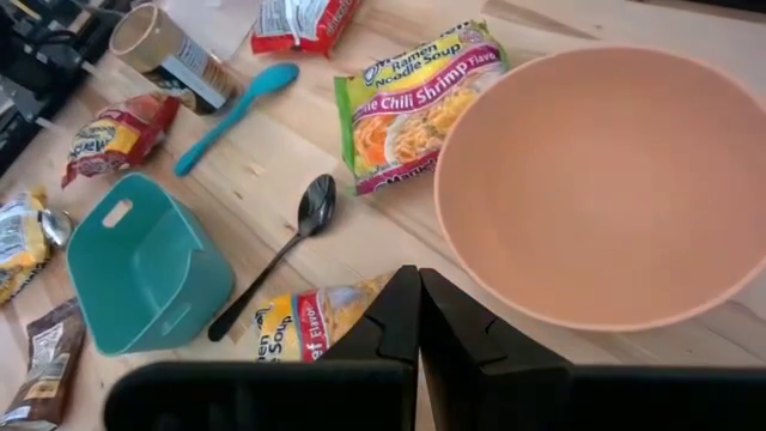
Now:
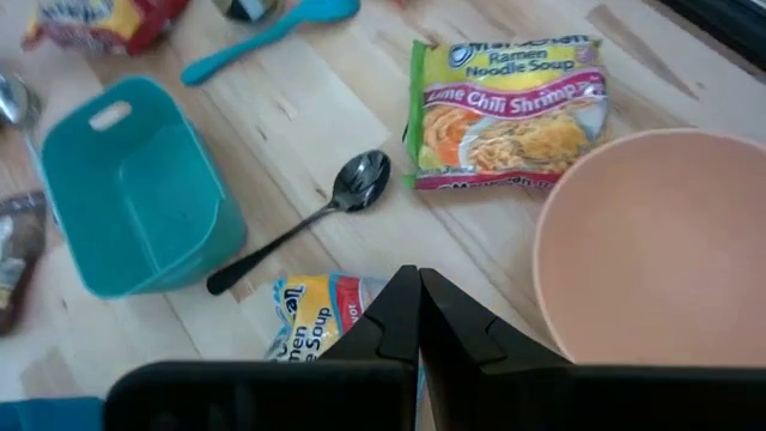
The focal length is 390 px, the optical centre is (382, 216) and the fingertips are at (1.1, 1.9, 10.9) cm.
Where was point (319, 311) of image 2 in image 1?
[282, 319]
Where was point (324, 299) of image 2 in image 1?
[287, 309]
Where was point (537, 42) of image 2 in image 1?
[428, 41]
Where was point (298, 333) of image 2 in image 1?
[262, 342]
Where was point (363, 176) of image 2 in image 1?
[313, 198]
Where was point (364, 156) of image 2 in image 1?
[314, 182]
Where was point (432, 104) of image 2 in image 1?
[357, 121]
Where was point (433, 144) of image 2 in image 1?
[363, 152]
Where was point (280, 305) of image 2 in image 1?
[255, 326]
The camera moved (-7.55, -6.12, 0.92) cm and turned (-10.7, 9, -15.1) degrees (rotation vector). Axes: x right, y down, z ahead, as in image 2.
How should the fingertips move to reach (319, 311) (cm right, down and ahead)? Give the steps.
In image 1: (282, 319)
Lens distortion: small
Corrected for the turn = (282, 319) rotated by (10.7, -9, 15.1) degrees = (202, 210)
Shift in x = 202 - 319 = -117 px
Pixels from centre = 202 - 382 = -180 px
Depth = (focal length * move right - pixels from centre * move ahead) / shift = (390 * (-7.55) - (-180) * 0.92) / (-117) = (-2944.5 - (-165.6)) / (-117) = -2778.9 / (-117) = 23.8 cm
Right of the camera = (x - centre x) * depth / focal length = (319 - 382) * 23.8 / 390 = -3.8 cm
Down from the camera = (y - centre y) * depth / focal length = (311 - 216) * 23.8 / 390 = 5.8 cm
From the fingertips = (right, down, depth) - fingertips = (-3.8, 5.8, 23.8) - (1.1, 1.9, 10.9) = (-4.9, 3.9, 12.9) cm
Would the fingertips close on that exact spot? no
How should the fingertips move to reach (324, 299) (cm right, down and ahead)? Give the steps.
In image 1: (287, 309)
Lens distortion: small
Corrected for the turn = (287, 309) rotated by (10.7, -9, 15.1) degrees = (210, 201)
Shift in x = 210 - 324 = -114 px
Pixels from centre = 210 - 382 = -172 px
Depth = (focal length * move right - pixels from centre * move ahead) / shift = (390 * (-7.55) - (-172) * 0.92) / (-114) = (-2944.5 - (-158.24)) / (-114) = -2786.26 / (-114) = 24.4 cm
Right of the camera = (x - centre x) * depth / focal length = (324 - 382) * 24.4 / 390 = -3.6 cm
Down from the camera = (y - centre y) * depth / focal length = (299 - 216) * 24.4 / 390 = 5.2 cm
From the fingertips = (right, down, depth) - fingertips = (-3.6, 5.2, 24.4) - (1.1, 1.9, 10.9) = (-4.7, 3.3, 13.5) cm
Would the fingertips close on that exact spot? no
